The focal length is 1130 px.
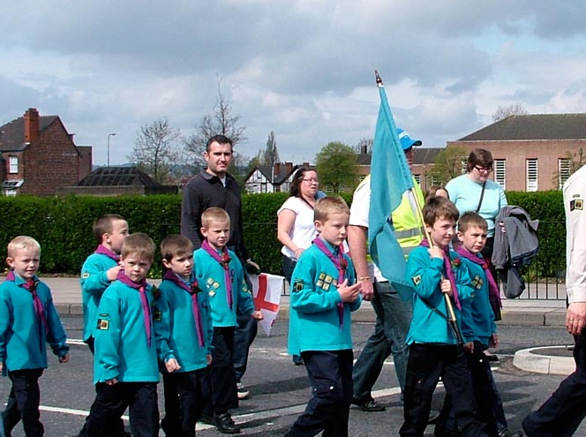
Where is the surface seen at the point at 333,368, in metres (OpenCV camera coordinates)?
(0.22, 0.83, 6.25)

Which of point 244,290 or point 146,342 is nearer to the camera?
point 146,342

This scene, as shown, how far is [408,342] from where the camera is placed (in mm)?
6824

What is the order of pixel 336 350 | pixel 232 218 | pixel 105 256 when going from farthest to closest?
1. pixel 232 218
2. pixel 105 256
3. pixel 336 350

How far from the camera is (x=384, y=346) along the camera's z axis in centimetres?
802

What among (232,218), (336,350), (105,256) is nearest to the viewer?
(336,350)

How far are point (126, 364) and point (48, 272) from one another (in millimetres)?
18765

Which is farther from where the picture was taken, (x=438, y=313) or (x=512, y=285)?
(x=512, y=285)

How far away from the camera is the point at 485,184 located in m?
9.70

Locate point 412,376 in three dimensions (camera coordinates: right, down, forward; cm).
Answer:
(71, 94, 675)

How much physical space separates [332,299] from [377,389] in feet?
10.2

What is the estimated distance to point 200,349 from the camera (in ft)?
21.9

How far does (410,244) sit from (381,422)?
55.5 inches

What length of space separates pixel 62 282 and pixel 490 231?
14196mm

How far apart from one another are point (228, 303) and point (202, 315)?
841 millimetres

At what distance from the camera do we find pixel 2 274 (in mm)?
25441

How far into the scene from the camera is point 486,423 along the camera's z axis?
22.4 ft

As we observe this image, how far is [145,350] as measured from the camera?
6452 mm

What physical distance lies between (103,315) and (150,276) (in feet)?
52.9

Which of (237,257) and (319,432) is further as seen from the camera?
(237,257)

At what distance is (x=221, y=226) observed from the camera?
745 centimetres

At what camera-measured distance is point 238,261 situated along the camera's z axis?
25.8 ft

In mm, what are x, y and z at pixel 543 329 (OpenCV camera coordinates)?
(3009, 1338, 13618)
